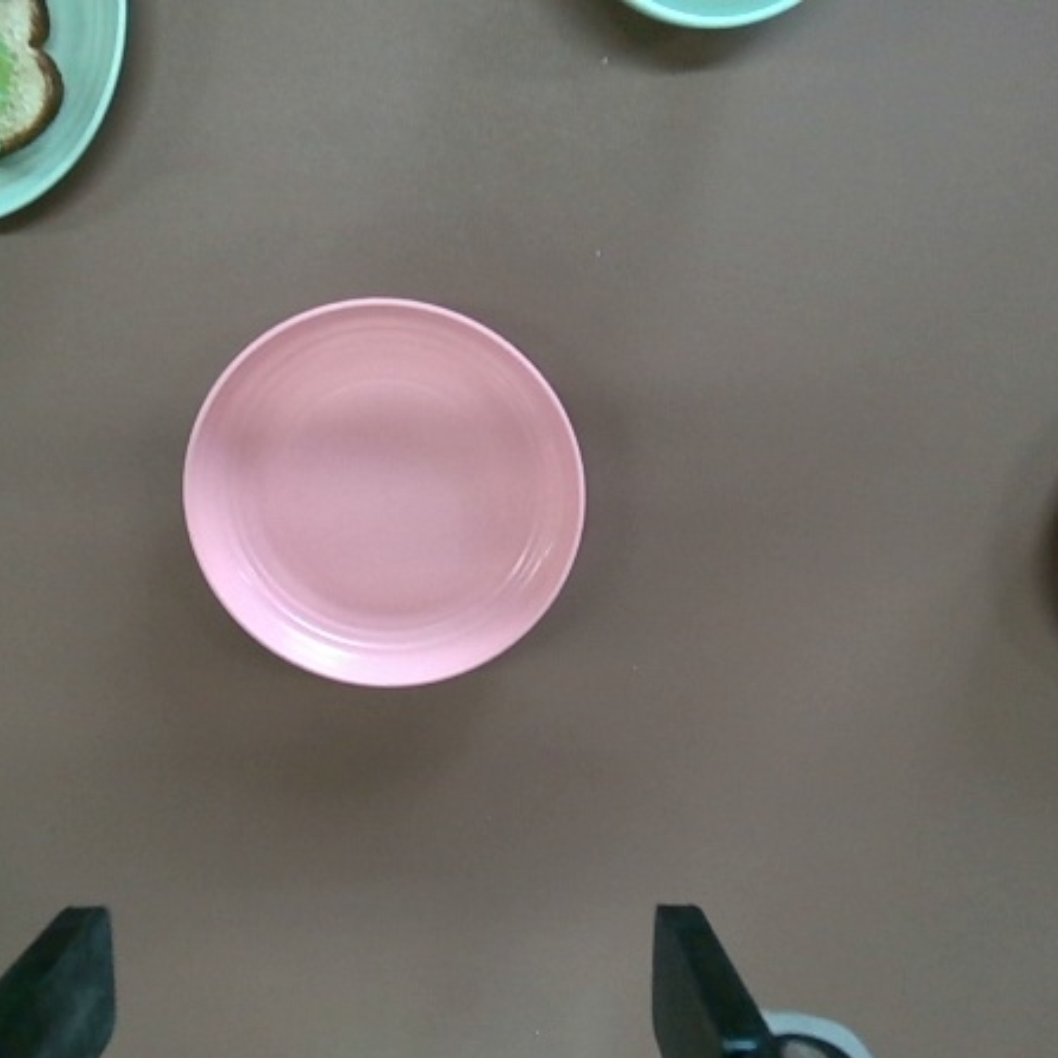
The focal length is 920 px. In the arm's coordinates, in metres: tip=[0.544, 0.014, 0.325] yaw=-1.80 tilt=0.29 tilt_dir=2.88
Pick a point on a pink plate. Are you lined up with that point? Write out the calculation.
Pink plate: pixel (383, 492)
Going straight down, the gripper lands at: (427, 464)
Offset right in the image ≈ -0.022 m
Offset up in the image ≈ -0.014 m
Image right, in the arm's axes = (cos(yaw), sin(yaw)) = (cos(-1.80), sin(-1.80)) = (-0.227, -0.974)
Image up, in the arm's axes = (-sin(yaw), cos(yaw)) = (0.974, -0.227)
Move = offset right · image right + offset up · image up = -0.022 · (-0.227, -0.974) + (-0.014) · (0.974, -0.227) = (-0.009, 0.025) m
Target = tip + move = (0.544, 0.014) + (-0.009, 0.025) = (0.535, 0.039) m
Length of the move = √((-0.009)² + 0.025²) = 0.027 m
Lined up (within 0.02 m)? 0.027 ≥ 0.02, so no
